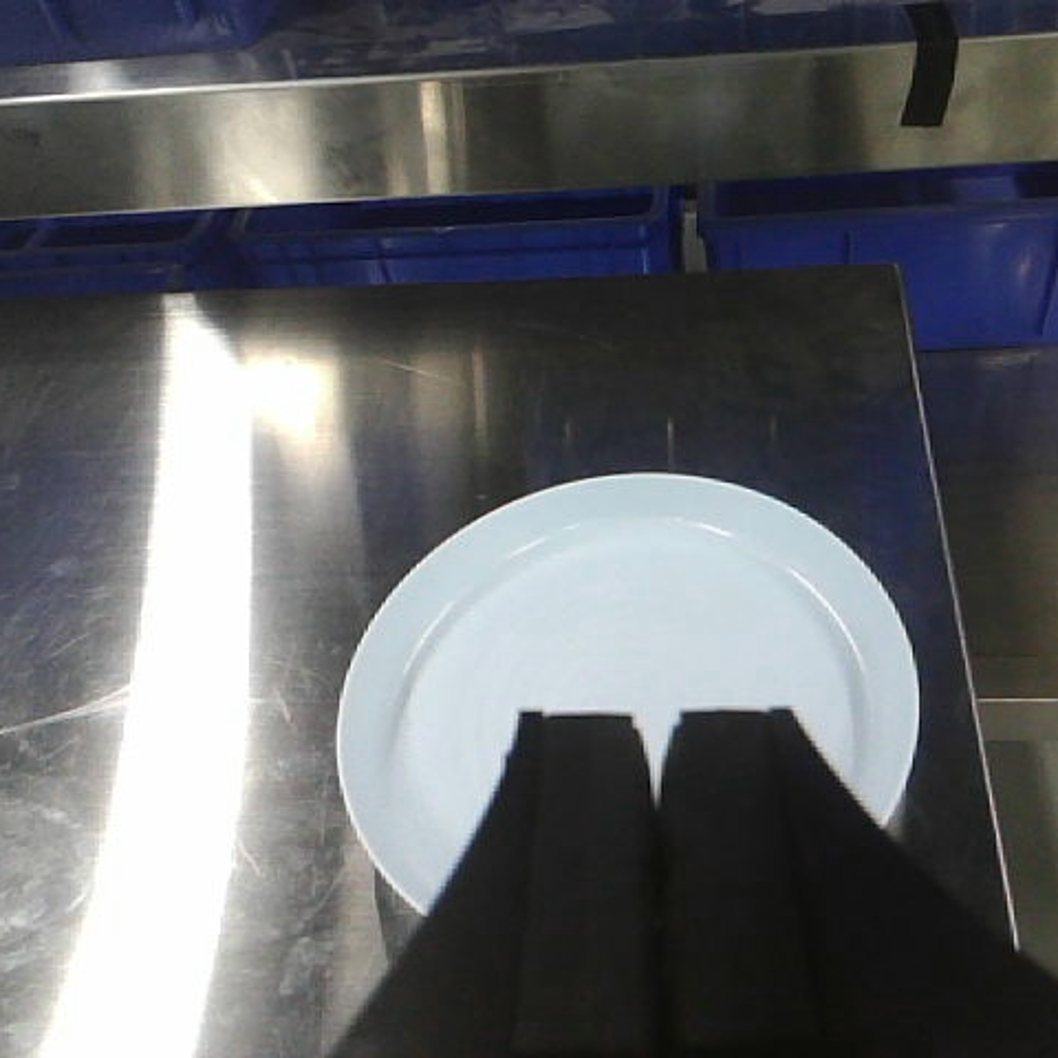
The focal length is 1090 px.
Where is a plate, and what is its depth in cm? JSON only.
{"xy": [653, 596], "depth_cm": 39.7}
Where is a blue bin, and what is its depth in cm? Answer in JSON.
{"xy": [1050, 252], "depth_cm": 104.0}
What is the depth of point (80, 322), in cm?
55.6
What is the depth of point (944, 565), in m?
0.399
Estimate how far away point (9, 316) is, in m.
0.563
